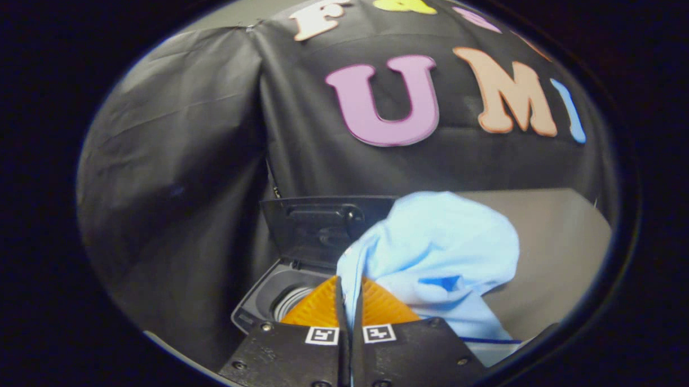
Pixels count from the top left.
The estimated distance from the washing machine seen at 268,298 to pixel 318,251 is eight inches.
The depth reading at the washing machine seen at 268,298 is fifteen inches.
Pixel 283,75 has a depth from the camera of nineteen inches.
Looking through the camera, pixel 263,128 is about twenty-three inches away.
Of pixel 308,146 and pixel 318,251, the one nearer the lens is pixel 318,251.
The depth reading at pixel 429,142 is eighteen inches.
